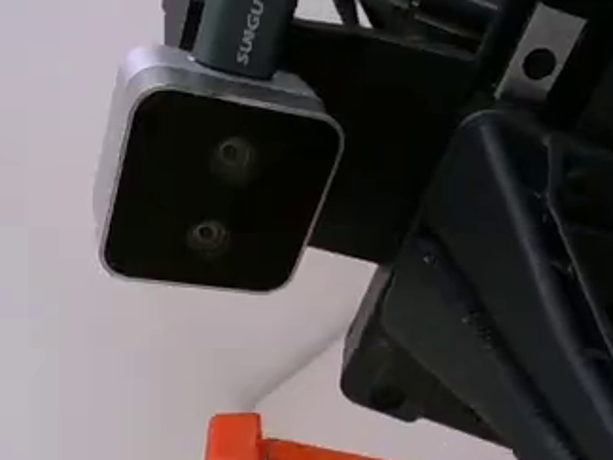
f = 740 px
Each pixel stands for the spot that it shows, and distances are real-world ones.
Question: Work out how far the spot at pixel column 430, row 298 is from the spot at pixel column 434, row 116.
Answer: Approximately 0.046 meters.

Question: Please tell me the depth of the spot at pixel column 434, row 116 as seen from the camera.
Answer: Approximately 0.165 meters.

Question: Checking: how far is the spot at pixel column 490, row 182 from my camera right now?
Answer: Approximately 0.127 meters.

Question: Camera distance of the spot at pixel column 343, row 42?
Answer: Approximately 0.155 meters.

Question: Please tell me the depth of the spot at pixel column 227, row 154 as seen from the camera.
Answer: Approximately 0.144 meters.

